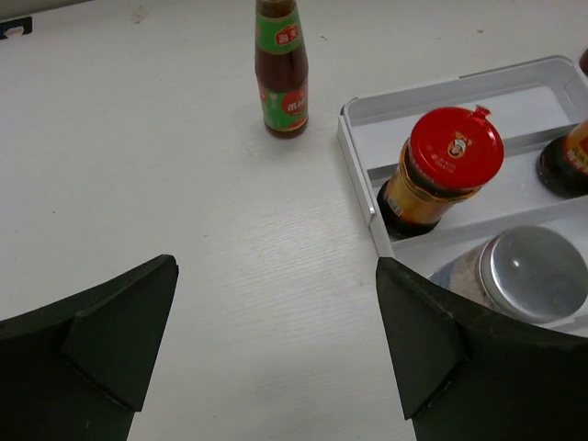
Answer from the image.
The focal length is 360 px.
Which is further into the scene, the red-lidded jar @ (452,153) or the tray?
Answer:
the tray
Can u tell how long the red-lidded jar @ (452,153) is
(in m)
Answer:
0.123 metres
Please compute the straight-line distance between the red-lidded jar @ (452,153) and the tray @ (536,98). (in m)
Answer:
0.271 metres
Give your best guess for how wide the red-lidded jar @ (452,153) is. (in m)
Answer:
0.060 metres
